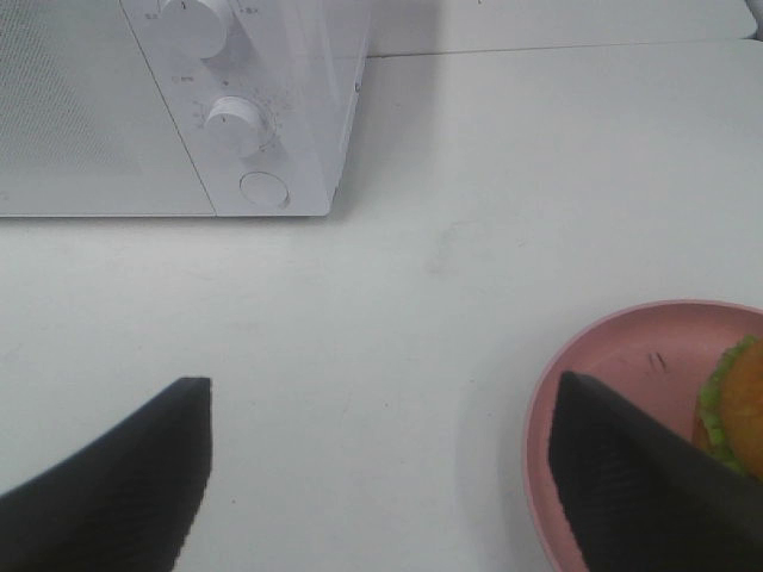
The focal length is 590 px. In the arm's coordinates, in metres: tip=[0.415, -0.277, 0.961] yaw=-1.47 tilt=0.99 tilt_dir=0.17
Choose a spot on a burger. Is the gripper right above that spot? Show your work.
Burger: pixel (737, 406)
Where the gripper would land: below the picture
Gap right in the picture ≈ 0.145 m
Gap up in the picture ≈ 0.057 m
Picture right, in the arm's axes = (cos(yaw), sin(yaw)) = (cos(-1.47), sin(-1.47)) = (0.101, -0.995)
Picture up, in the arm's axes = (-sin(yaw), cos(yaw)) = (0.995, 0.101)
Move = gap right × picture right + gap up × picture up = 0.145 × (0.101, -0.995) + 0.057 × (0.995, 0.101) = (0.071, -0.139) m
Target = tip + move = (0.415, -0.277) + (0.071, -0.139) = (0.486, -0.416) m
Length of the move = √(0.071² + (-0.139)²) = 0.156 m
Lined up (within 0.02 m)? 0.156 ≥ 0.02, so no
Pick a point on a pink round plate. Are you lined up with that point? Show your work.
Pink round plate: pixel (620, 353)
Where the gripper would land: below the picture
Gap right in the picture ≈ 0.127 m
Gap up in the picture ≈ 0.120 m
Picture right, in the arm's axes = (cos(yaw), sin(yaw)) = (cos(-1.47), sin(-1.47)) = (0.101, -0.995)
Picture up, in the arm's axes = (-sin(yaw), cos(yaw)) = (0.995, 0.101)
Move = gap right × picture right + gap up × picture up = 0.127 × (0.101, -0.995) + 0.120 × (0.995, 0.101) = (0.132, -0.114) m
Target = tip + move = (0.415, -0.277) + (0.132, -0.114) = (0.547, -0.391) m
Length of the move = √(0.132² + (-0.114)²) = 0.174 m
Lined up (within 0.02 m)? 0.174 ≥ 0.02, so no
